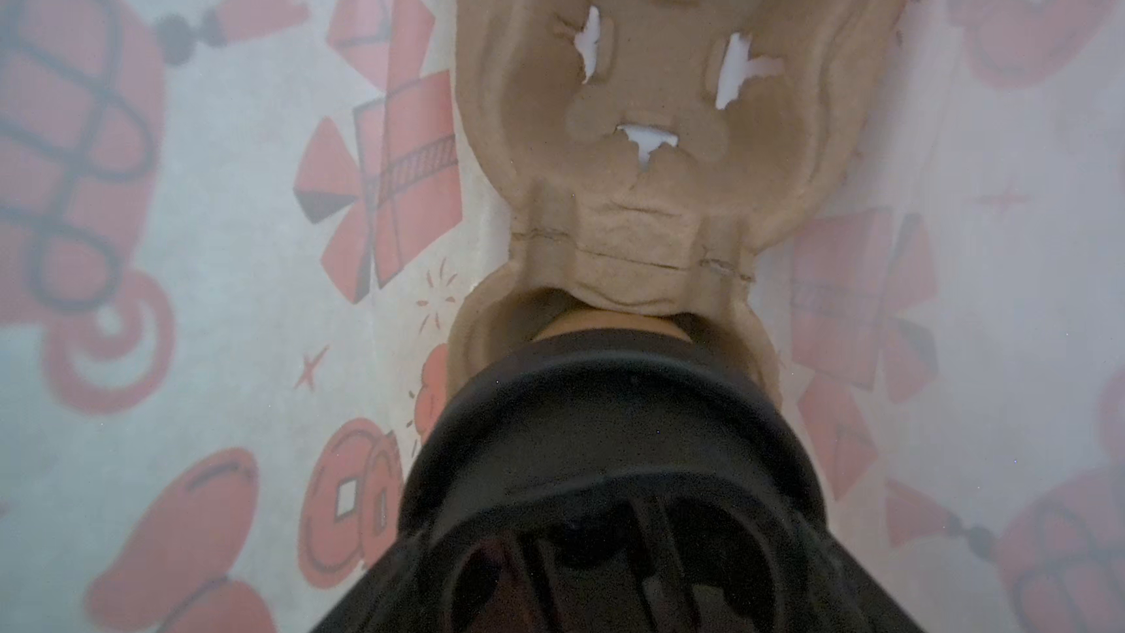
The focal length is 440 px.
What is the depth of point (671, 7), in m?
0.126
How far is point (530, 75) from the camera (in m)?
0.121
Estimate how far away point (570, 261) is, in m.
0.117
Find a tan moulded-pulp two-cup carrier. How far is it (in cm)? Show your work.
Position in the image: (690, 27)
Endpoints: (469, 142), (852, 151)
Apparent size = √((852 - 469)² + (151 - 142)²) = 383 px
Real size ≈ 10.3 cm
Distance = focal length · real size / apparent size = 440 · 10.3 / 383 = 11.8 cm
